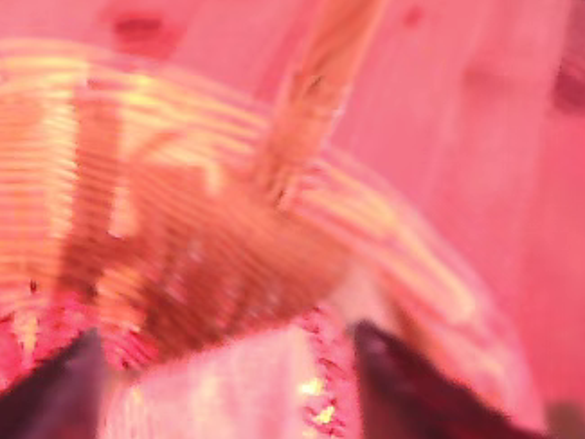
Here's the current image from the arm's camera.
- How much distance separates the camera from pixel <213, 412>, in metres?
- About 0.236 metres.
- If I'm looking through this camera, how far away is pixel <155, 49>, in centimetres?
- It's roughly 40.1 centimetres from the lens.
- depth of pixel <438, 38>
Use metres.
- 0.452 metres, roughly.
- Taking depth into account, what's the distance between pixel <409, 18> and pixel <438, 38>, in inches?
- I get 0.8 inches.
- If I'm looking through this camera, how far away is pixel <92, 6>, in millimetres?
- Roughly 409 millimetres.
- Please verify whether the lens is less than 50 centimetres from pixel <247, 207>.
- yes
